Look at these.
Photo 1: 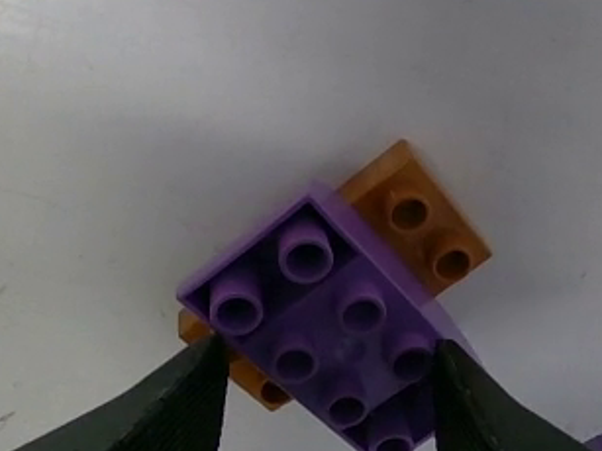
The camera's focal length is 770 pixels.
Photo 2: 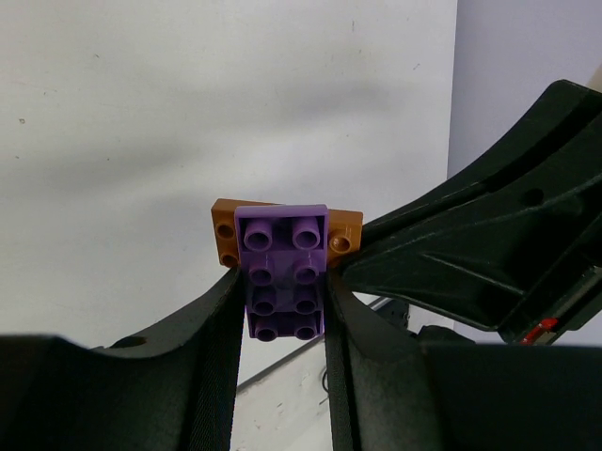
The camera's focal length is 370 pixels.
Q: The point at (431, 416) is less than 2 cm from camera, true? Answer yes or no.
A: no
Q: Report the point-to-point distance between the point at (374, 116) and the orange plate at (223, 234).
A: Roughly 38.1 cm.
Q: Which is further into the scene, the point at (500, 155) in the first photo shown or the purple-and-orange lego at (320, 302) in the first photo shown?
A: I think the point at (500, 155) in the first photo shown.
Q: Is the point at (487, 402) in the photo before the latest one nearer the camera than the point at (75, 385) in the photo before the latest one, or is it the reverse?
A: The point at (487, 402) in the photo before the latest one is the nearer one.
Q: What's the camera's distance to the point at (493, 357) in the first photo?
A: 18.7 cm from the camera.
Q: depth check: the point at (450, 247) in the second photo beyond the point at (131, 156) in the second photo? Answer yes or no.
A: no
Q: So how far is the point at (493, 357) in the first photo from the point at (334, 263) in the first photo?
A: Around 7.5 cm, point to point.
